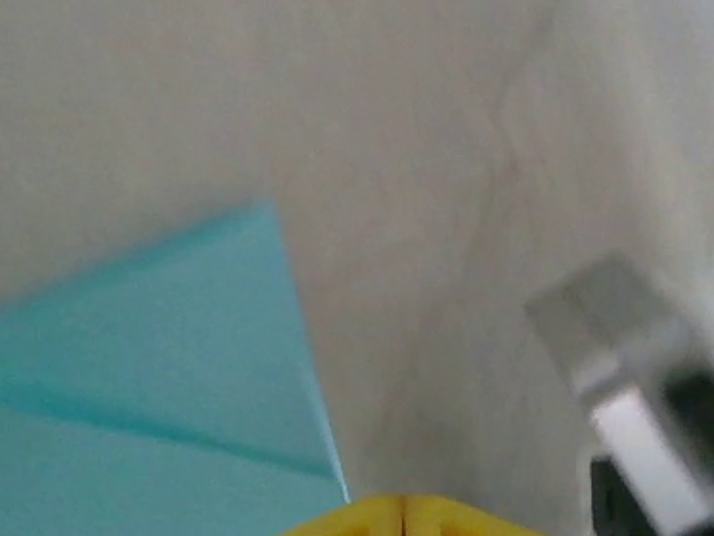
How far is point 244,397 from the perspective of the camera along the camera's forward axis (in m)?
0.145

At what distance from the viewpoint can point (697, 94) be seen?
0.917ft

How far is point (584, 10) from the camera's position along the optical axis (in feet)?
0.713

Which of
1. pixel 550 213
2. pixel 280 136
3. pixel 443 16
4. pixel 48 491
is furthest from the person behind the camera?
pixel 550 213

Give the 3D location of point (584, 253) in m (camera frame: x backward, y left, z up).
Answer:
(-0.228, -0.070, 0.004)

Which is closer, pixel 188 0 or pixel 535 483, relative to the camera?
pixel 188 0

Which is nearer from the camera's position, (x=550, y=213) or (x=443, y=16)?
(x=443, y=16)

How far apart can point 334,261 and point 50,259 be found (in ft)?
0.191

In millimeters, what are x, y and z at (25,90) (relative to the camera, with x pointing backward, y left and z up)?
(-112, 49, 26)

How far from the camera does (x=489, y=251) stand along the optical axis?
19.4cm

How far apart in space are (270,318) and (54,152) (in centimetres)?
5.1

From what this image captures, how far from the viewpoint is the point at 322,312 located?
0.157 metres

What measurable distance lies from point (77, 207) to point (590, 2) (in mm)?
167

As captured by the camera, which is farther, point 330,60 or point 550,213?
point 550,213

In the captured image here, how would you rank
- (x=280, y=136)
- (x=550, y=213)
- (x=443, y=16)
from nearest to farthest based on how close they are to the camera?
(x=280, y=136) → (x=443, y=16) → (x=550, y=213)

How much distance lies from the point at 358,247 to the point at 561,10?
10.1cm

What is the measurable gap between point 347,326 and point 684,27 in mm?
190

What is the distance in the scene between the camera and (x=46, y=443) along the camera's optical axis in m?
0.119

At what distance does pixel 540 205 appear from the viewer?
0.686 ft

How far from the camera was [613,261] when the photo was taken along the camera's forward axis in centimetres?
14.8

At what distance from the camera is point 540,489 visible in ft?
0.728

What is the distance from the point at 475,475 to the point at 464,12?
0.118 meters

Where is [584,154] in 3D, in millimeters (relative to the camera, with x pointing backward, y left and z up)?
(-224, -69, 35)
